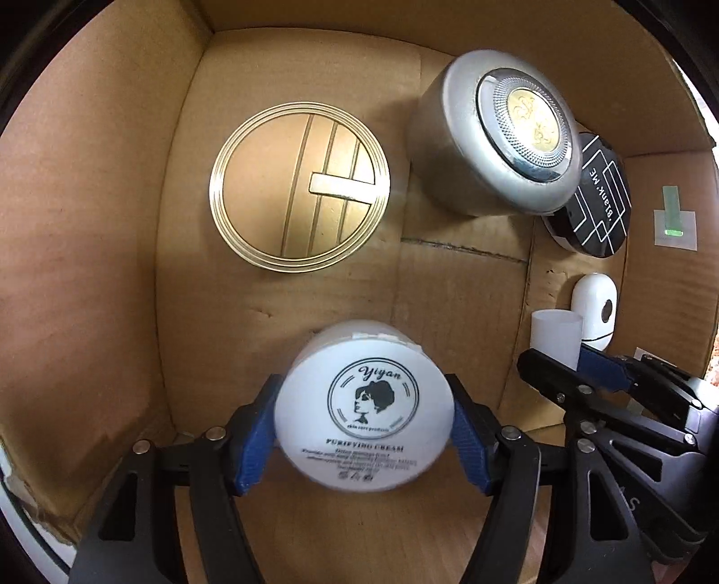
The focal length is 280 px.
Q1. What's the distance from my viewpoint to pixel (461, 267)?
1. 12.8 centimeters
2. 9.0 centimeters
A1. 1.

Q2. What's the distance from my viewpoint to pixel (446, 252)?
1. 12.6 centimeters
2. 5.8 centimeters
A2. 1.

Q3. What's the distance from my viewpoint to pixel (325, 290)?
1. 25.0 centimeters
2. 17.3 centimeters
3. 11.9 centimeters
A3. 3.

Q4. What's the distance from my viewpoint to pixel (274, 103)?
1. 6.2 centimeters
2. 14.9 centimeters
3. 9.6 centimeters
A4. 3.

